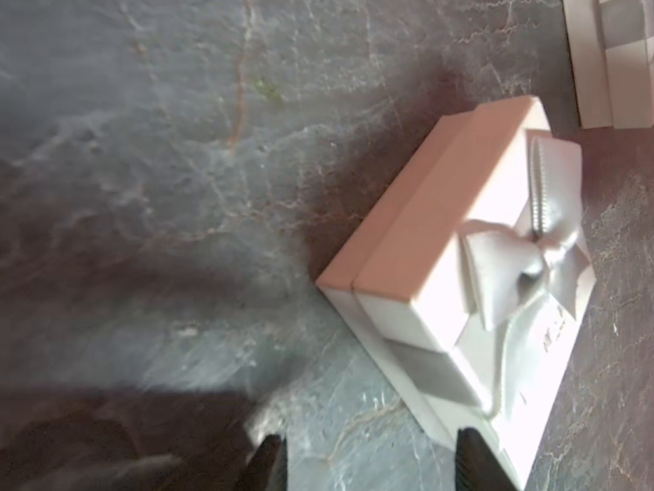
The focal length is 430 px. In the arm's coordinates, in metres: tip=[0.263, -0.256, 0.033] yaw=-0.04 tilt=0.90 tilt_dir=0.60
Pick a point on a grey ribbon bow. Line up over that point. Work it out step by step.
Grey ribbon bow: pixel (518, 268)
Where the gripper would land: (310, 418)
Error right in the image ≈ 0.030 m
Error up in the image ≈ 0.037 m
Image right, in the arm's axes = (cos(yaw), sin(yaw)) = (cos(-0.04), sin(-0.04)) = (0.999, -0.040)
Image up, in the arm's axes = (-sin(yaw), cos(yaw)) = (0.040, 0.999)
Move = error right · image right + error up · image up = 0.030 · (0.999, -0.040) + 0.037 · (0.040, 0.999) = (0.031, 0.036) m
Target = tip + move = (0.263, -0.256) + (0.031, 0.036) = (0.294, -0.220) m
Length of the move = √(0.031² + 0.036²) = 0.048 m
Lined up before moving (within 0.02 m)? 0.048 ≥ 0.02, so no
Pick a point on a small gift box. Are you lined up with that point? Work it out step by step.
Small gift box: pixel (625, 6)
Where the gripper would land: (310, 418)
Error right in the image ≈ 0.159 m
Error up in the image ≈ 0.140 m
Image right, in the arm's axes = (cos(yaw), sin(yaw)) = (cos(-0.04), sin(-0.04)) = (0.999, -0.040)
Image up, in the arm's axes = (-sin(yaw), cos(yaw)) = (0.040, 0.999)
Move = error right · image right + error up · image up = 0.159 · (0.999, -0.040) + 0.140 · (0.040, 0.999) = (0.164, 0.134) m
Target = tip + move = (0.263, -0.256) + (0.164, 0.134) = (0.427, -0.122) m
Length of the move = √(0.164² + 0.134²) = 0.212 m
Lined up (within 0.02 m)? 0.212 ≥ 0.02, so no
